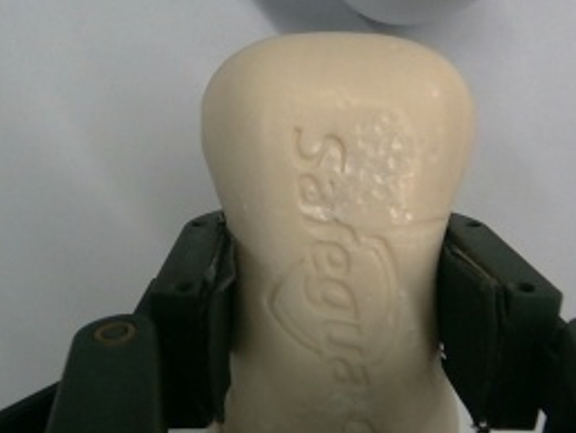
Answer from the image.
Please tell me the depth of the cream soap bar at (337, 290) as seen from the camera. No need to be exact.
Answer: 75 mm
Hey, which is nearer the camera, the point at (523, 25) or the point at (417, 407)?
Answer: the point at (417, 407)
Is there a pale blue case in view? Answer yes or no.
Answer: no
Distance from camera to the point at (494, 97): does it exceed 380 mm? Answer yes or no.
Answer: no
